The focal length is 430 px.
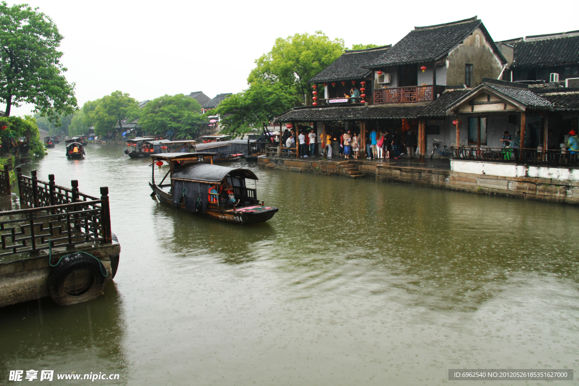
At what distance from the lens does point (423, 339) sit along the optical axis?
6.82 m

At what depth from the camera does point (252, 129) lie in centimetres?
3716

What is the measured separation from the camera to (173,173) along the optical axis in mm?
16312

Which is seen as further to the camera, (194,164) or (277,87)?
(277,87)

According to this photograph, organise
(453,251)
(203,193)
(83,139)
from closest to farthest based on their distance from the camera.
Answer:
1. (453,251)
2. (203,193)
3. (83,139)

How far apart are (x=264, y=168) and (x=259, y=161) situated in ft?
5.11

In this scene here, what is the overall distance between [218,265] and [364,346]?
4.75 meters

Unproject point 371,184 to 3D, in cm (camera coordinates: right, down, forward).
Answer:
(410, -43, 2177)

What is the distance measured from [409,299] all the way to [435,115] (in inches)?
570

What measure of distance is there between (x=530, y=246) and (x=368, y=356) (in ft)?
23.4

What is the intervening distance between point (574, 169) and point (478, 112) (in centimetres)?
476

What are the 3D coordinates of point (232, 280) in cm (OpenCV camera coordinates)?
(-125, 191, 943)

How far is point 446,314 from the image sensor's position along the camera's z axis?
7.63m

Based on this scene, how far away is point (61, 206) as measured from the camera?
26.0 feet

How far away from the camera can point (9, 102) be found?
3359cm

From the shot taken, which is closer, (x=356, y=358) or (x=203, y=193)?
(x=356, y=358)

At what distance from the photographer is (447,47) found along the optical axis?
2353cm

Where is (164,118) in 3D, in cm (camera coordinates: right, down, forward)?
(-1625, -961, 5628)

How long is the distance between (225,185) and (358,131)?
15.8 m

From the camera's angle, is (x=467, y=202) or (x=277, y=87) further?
(x=277, y=87)

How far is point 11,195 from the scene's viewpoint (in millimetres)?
15836

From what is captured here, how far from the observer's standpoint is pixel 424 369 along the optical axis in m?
6.10

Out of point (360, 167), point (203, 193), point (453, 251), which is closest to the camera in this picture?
point (453, 251)
